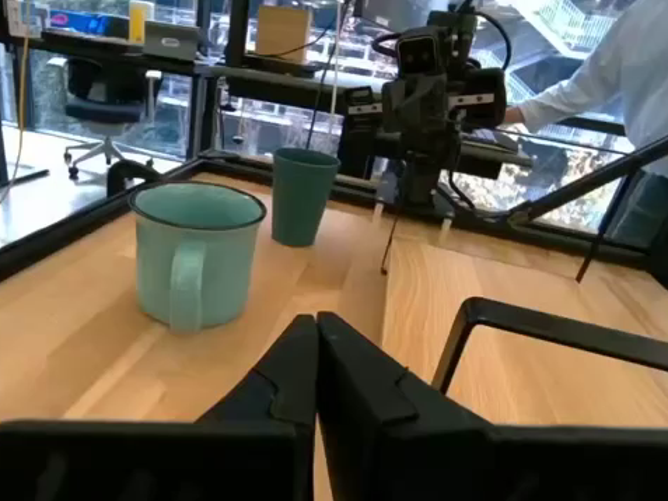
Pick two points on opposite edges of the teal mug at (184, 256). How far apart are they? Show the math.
Physical size: about 9.2 cm
Edge pixels: (137, 256), (252, 256)
Size in pixels = 252 - 137 = 115 px
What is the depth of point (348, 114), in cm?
58.5
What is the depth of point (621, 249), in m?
0.691
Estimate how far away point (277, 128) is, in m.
2.004
